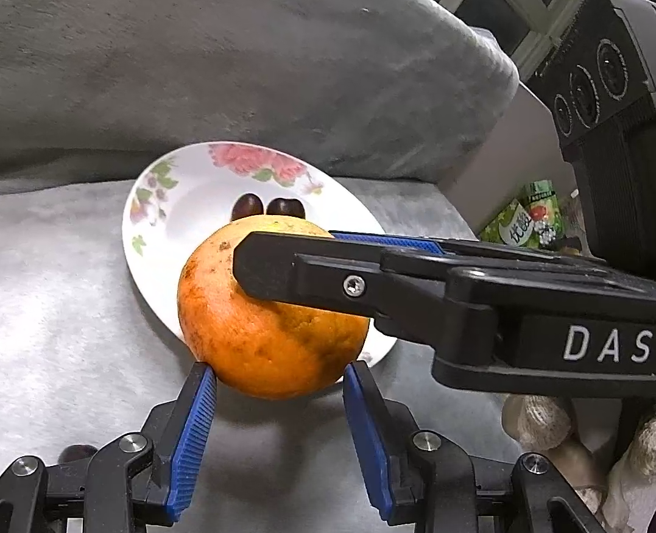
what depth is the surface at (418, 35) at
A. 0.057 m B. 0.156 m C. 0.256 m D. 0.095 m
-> C.
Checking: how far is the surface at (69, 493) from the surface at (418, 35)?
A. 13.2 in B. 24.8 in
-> A.
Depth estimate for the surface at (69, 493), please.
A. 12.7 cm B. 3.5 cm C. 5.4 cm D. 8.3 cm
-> C.
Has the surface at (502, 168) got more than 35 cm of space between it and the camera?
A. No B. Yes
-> B.
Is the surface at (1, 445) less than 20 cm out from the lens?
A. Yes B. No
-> A.
